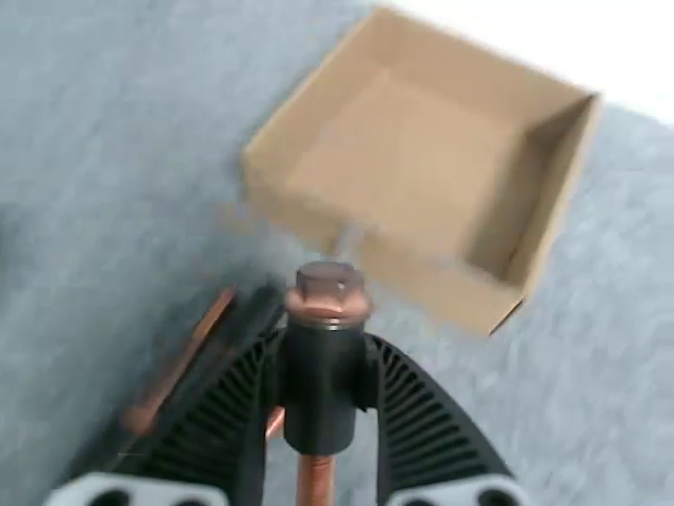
**What's the z-distance of the spot at pixel (177, 221) from the camera? (in inches)**
11 inches or so.

**Which is further into the scene, the copper bolt at (329, 294) or the spot at pixel (277, 53)?**
The spot at pixel (277, 53) is the more distant one.

**what's the real distance the black sleeve at (318, 412) to the copper bolt at (329, 294)
(in inches)**
1 inch or so.

**which is deeper the black sleeve at (318, 412) or the spot at pixel (342, 26)**
It's the spot at pixel (342, 26).

**The spot at pixel (628, 318) vs the spot at pixel (511, 292), which is nearer the lens?**
The spot at pixel (511, 292).

**Please tell me the depth of the spot at pixel (142, 50) as seen from the camera. (in inches)**
Maybe 13 inches.

